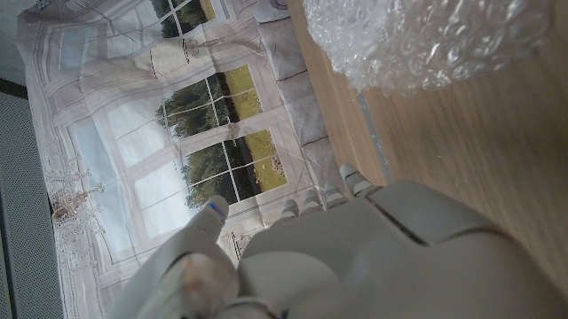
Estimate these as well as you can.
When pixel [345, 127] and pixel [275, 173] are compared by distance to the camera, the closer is pixel [345, 127].
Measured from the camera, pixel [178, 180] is 49.5 centimetres away.
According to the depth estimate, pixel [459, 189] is 14.4 centimetres from the camera.
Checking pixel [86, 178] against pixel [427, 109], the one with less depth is pixel [427, 109].
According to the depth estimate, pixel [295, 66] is 55.5 centimetres from the camera.
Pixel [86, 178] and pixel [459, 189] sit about 79.4 centimetres from each other.
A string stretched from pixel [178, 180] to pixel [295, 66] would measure 41.9 centimetres.
